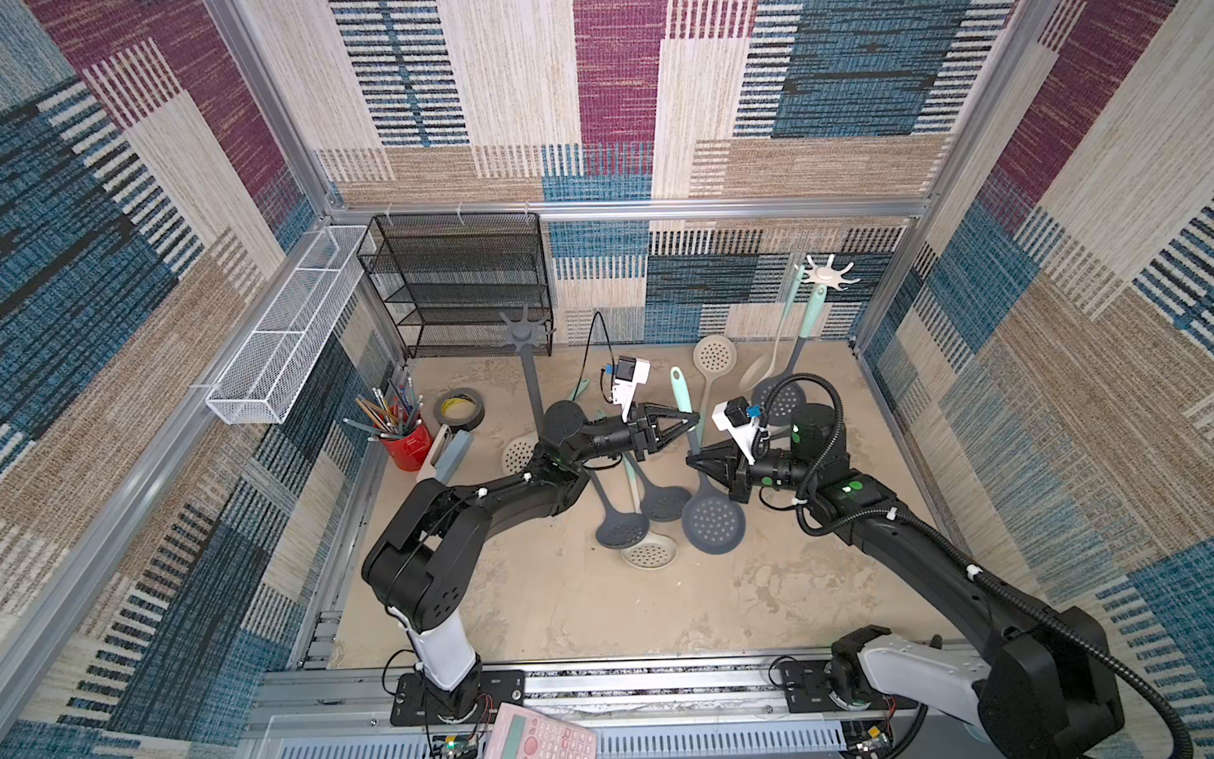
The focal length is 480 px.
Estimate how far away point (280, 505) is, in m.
0.82
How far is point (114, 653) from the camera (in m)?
0.54
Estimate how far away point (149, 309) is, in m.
0.59
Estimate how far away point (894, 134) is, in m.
0.87
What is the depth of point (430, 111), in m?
0.81
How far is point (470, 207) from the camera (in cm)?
94.6
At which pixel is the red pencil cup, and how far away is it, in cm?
(406, 441), 93.2 cm
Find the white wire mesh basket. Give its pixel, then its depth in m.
(263, 379), 0.720 m
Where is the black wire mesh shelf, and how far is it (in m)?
(451, 283), 1.102 m
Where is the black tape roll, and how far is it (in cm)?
(479, 405), 108.8 cm
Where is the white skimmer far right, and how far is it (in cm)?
(714, 355), 117.5 cm
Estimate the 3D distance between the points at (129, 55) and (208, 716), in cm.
85.3
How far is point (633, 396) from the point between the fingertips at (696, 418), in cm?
10.1
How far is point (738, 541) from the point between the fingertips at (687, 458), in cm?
15.8
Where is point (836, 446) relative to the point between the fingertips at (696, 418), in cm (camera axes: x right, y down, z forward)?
15.8, 3.0, -11.3
